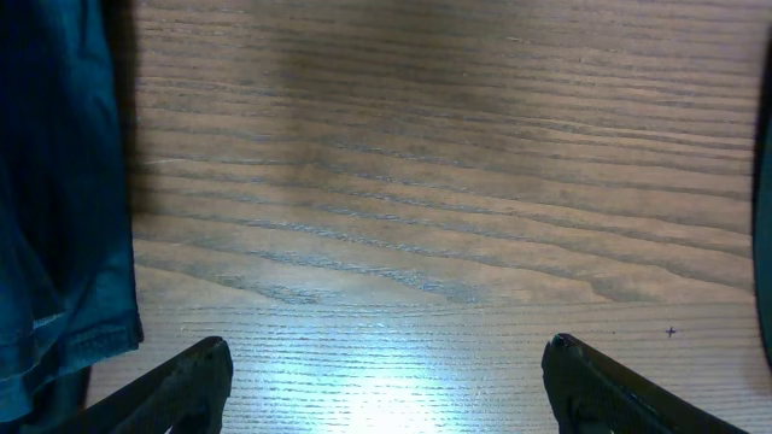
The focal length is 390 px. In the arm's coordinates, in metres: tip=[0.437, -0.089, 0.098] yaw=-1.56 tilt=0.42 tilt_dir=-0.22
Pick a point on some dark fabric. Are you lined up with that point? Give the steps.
Dark fabric: at (68, 301)
Where the gripper would land: (365, 274)
Gap right in the picture ≈ -0.125 m
Gap up in the picture ≈ -0.006 m
Picture right, in the arm's axes = (cos(yaw), sin(yaw)) = (cos(-1.56), sin(-1.56)) = (0.011, -1.000)
Picture up, in the arm's axes = (-sin(yaw), cos(yaw)) = (1.000, 0.011)
Move = gap right · picture right + gap up · picture up = -0.125 · (0.011, -1.000) + (-0.006) · (1.000, 0.011) = (-0.007, 0.125) m
Target = tip + move = (0.437, -0.089) + (-0.007, 0.125) = (0.430, 0.036) m
Distance to move = √((-0.007)² + 0.125²) = 0.125 m
Lined up (within 0.02 m)? 0.125 ≥ 0.02, so no
